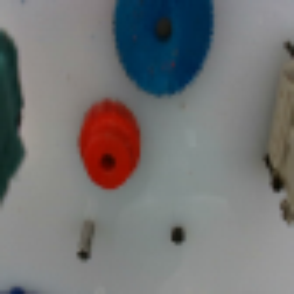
Input: A cursor meant for the blue gear at pixel (162, 40) was placed on the red gear at pixel (110, 145) by mistake. Which direction, as seen in this photo, corrects it: right or left?
Output: right
Input: Scanning this photo from bottom to top, which do you reach first, the blue gear at pixel (162, 40) or the red gear at pixel (110, 145)?
Output: the red gear
Input: To wedge a folded napkin into the gap between the blue gear at pixel (162, 40) and the red gear at pixel (110, 145), which side of the blue gear at pixel (162, 40) should it go against, from the camera's view: right or left?
Output: left
